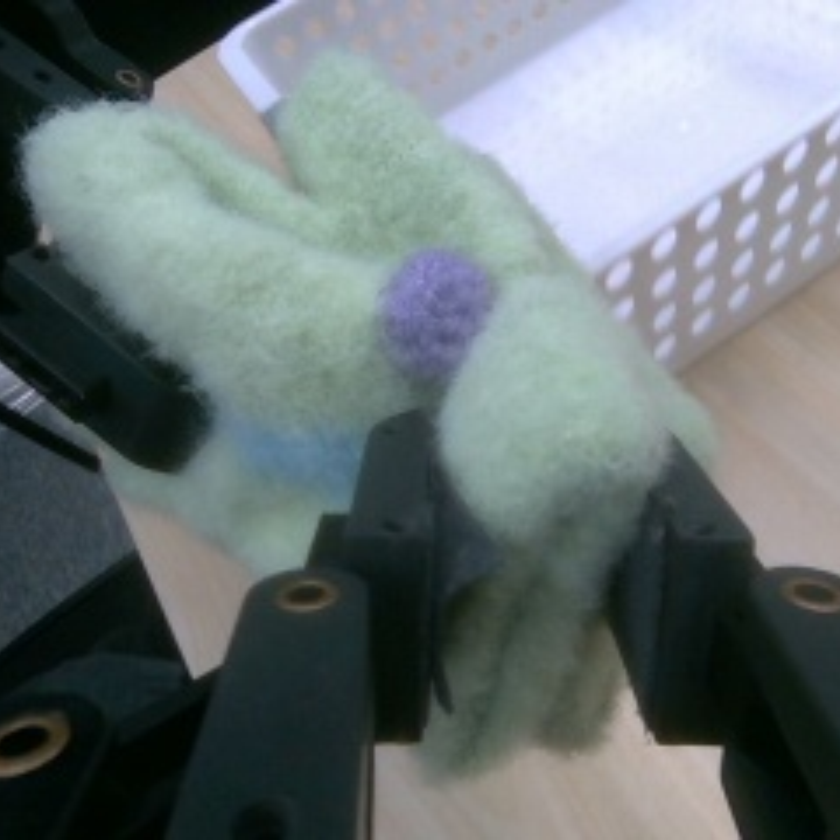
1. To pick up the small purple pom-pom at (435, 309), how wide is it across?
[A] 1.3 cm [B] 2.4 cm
A
